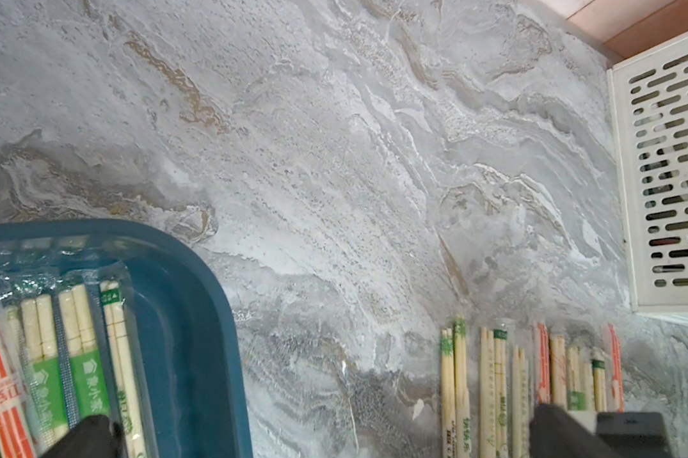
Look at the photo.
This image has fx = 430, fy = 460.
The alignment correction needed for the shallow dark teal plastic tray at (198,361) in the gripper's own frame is 60 mm to the left and 78 mm down.
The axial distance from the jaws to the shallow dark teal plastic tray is 88 mm.
